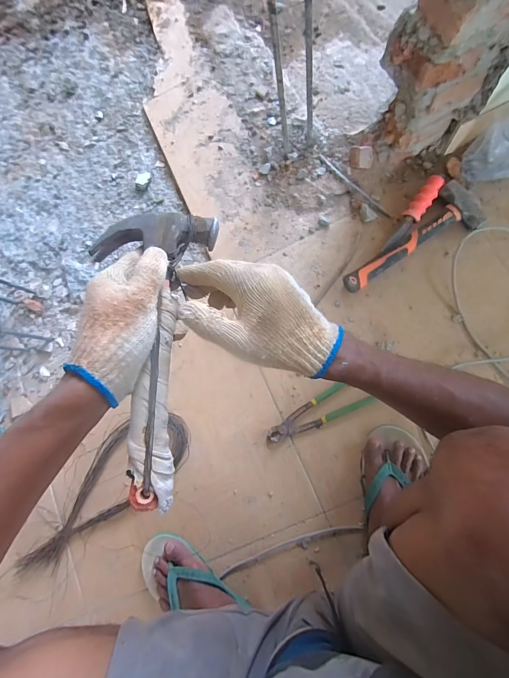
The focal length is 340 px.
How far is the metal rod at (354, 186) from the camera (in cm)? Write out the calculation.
Edges: (318, 156), (388, 218)
True span across the view ≈ 19.3 cm
Apparent span = sqrt((388 - 318)^2 + (218 - 156)^2) = 94 px
Distance from the camera = focal length * true span / apparent span = 340 * 19.3 / 94 = 69.8 cm
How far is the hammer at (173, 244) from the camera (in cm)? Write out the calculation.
Edges: (215, 218), (141, 497)
True span across the view ≈ 27.7 cm
Apparent span = sqrt((215 - 141)^2 + (497 - 218)^2) = 289 px
Distance from the camera = focal length * true span / apparent span = 340 * 27.7 / 289 = 32.6 cm
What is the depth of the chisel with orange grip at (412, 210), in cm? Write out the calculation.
Edges: (440, 174), (382, 253)
True span across the view ≈ 19.3 cm
Apparent span = sqrt((440 - 382)^2 + (253 - 174)^2) = 98 px
Distance from the camera = focal length * true span / apparent span = 340 * 19.3 / 98 = 67.0 cm
